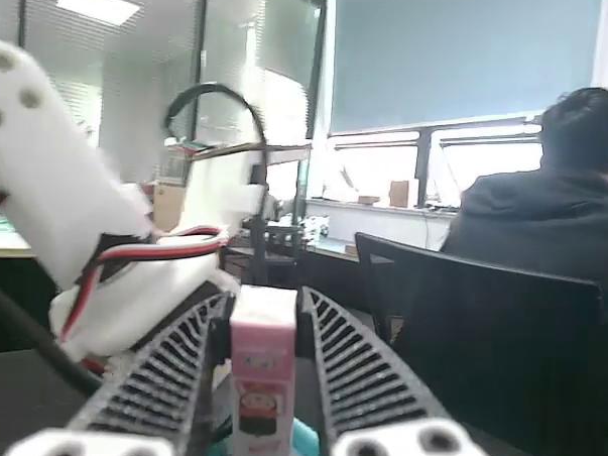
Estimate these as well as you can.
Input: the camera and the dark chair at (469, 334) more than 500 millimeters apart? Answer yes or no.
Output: yes
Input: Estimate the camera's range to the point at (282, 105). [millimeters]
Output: It's about 3555 millimeters away.
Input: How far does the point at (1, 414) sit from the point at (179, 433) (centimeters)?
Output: 43.6 centimeters
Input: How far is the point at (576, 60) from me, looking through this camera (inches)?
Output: It's roughly 88.9 inches from the lens.
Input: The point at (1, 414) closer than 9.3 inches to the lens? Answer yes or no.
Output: no
